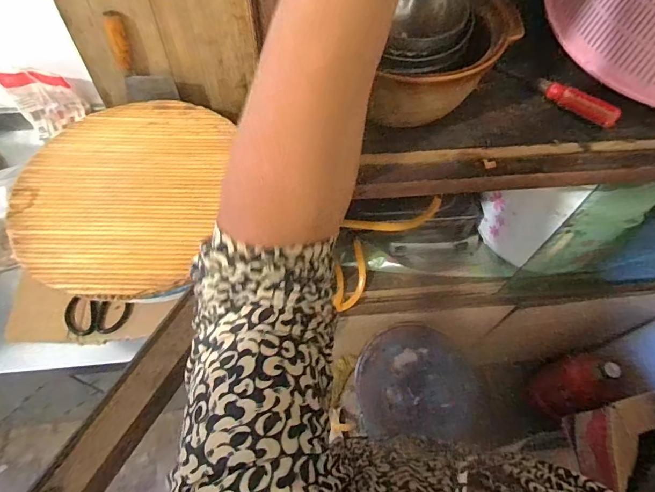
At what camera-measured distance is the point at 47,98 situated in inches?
38.04

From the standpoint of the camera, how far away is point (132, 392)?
12.88 inches

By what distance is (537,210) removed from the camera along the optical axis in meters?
0.728

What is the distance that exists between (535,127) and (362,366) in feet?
1.777

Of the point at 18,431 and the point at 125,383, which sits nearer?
the point at 125,383

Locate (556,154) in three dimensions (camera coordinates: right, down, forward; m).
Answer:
(0.281, -0.112, 0.516)

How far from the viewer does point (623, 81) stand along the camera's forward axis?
0.510 meters

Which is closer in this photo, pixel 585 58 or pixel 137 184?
pixel 585 58

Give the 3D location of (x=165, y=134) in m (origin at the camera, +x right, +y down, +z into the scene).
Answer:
(-0.325, -0.224, 0.839)

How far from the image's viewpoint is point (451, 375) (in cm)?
85.5

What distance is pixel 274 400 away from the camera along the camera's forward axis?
0.677 ft

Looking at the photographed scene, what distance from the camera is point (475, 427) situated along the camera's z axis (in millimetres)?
823

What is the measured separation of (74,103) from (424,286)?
35.08 inches

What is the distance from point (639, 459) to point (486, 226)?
0.519m

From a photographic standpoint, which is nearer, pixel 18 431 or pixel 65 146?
pixel 65 146

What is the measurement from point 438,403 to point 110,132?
2.744ft

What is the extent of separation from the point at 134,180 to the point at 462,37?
628 mm

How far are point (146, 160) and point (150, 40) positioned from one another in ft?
0.786

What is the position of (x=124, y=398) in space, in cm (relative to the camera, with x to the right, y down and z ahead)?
(-15.5, 11.6, 32.0)

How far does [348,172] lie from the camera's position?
0.801 ft

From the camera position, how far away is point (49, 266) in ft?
2.183

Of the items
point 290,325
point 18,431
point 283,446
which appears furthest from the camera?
point 18,431

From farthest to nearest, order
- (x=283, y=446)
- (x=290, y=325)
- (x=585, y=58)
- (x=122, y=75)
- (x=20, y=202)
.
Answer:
1. (x=122, y=75)
2. (x=20, y=202)
3. (x=585, y=58)
4. (x=290, y=325)
5. (x=283, y=446)
